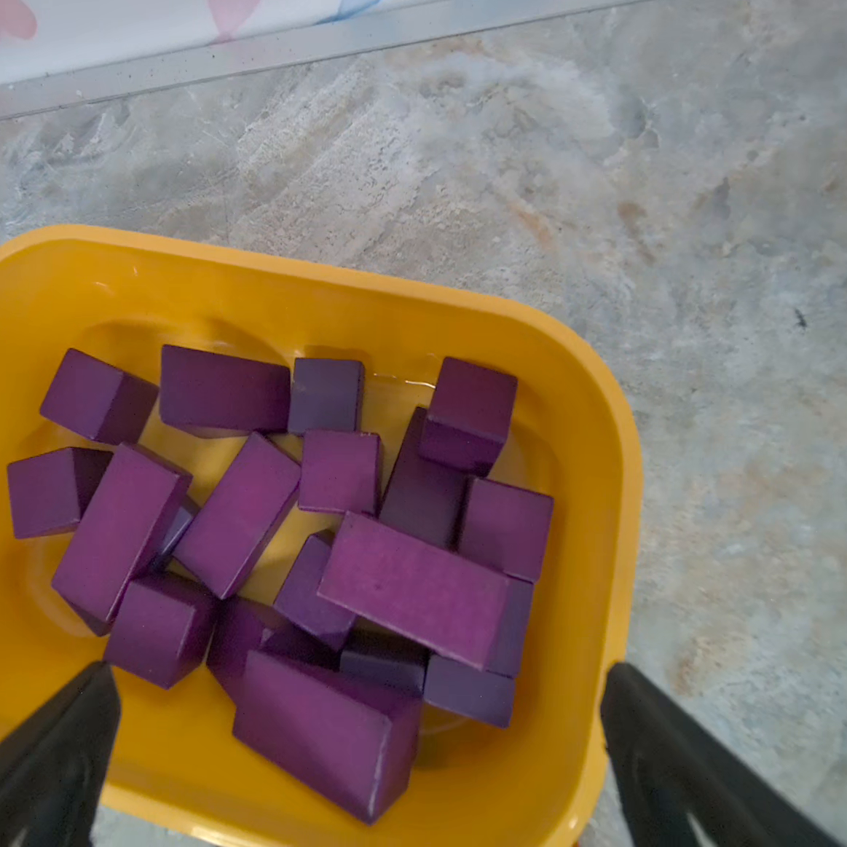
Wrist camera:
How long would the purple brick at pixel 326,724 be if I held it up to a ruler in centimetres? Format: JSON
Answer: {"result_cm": 5.5}
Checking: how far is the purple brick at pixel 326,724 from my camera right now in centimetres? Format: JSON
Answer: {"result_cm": 14.2}
